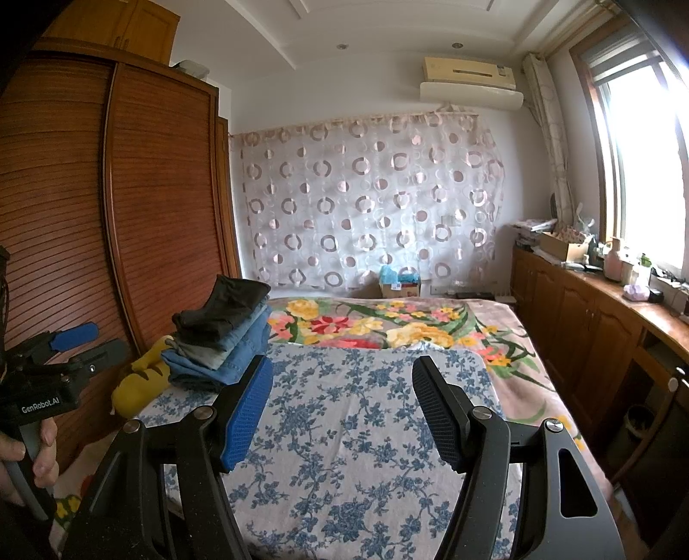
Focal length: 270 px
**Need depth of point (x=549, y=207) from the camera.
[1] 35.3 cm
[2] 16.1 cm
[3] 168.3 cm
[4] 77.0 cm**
3

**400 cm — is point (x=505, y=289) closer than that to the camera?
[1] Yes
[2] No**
1

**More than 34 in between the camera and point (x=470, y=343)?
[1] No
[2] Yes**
2

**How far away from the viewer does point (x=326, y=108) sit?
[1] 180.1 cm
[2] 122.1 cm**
1

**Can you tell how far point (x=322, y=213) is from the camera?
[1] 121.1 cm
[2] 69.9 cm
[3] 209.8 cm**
3

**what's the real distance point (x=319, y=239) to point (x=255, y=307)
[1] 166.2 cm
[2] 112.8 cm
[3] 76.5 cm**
1

